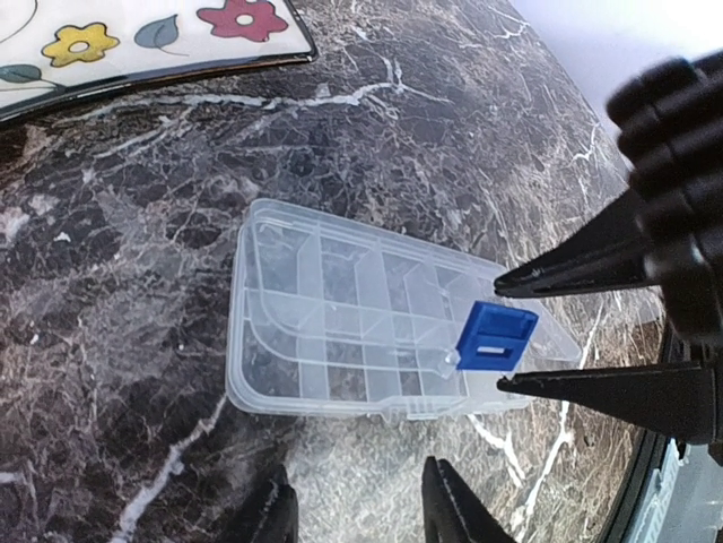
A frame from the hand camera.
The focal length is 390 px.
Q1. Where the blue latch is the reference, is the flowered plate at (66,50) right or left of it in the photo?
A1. left

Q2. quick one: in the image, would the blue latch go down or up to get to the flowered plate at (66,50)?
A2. up

